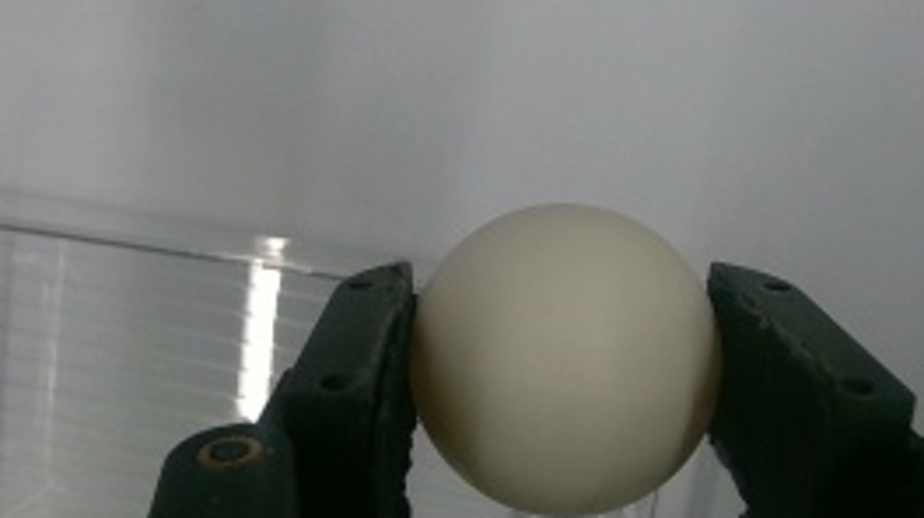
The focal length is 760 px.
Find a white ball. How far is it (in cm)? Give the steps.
Pixel: (561, 341)
Edges: (414, 360), (719, 360)
Apparent size = 719 - 414 = 305 px
True size: about 3.3 cm
Distance = focal length * true size / apparent size = 760 * 3.3 / 305 = 8.2 cm
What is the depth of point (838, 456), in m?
0.063
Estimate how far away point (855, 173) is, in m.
0.249
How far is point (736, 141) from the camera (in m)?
0.251
